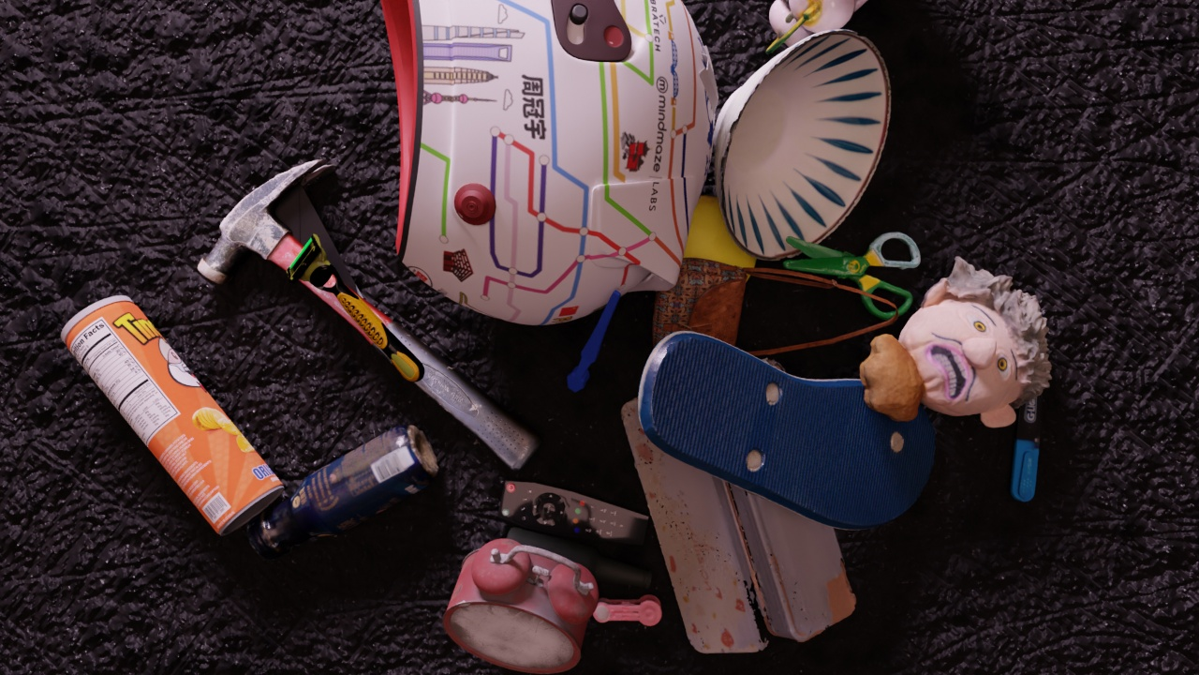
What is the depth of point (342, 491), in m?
0.683
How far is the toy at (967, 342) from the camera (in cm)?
65.1
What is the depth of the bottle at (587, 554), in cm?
70.9
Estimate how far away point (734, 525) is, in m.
0.652
